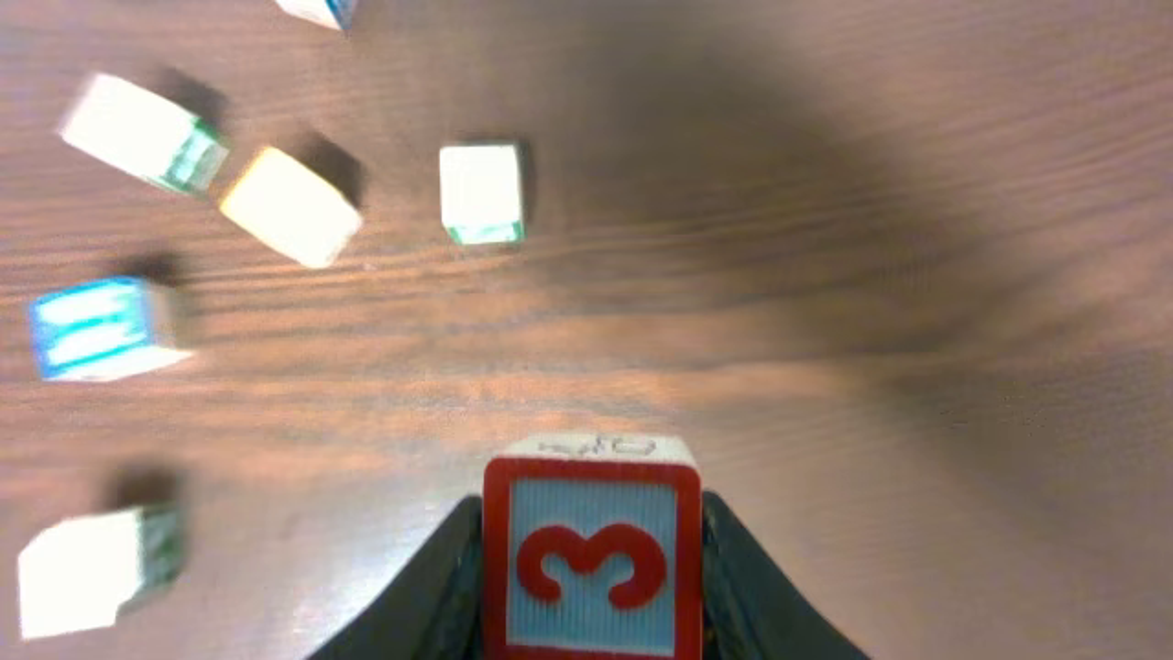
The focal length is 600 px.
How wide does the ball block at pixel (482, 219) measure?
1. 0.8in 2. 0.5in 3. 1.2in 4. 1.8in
3. 1.2in
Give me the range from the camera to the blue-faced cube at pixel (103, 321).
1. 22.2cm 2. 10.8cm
1. 22.2cm
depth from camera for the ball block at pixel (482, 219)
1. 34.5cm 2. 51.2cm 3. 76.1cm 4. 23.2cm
4. 23.2cm
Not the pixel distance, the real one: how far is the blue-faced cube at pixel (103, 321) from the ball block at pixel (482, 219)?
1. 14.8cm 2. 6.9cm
1. 14.8cm
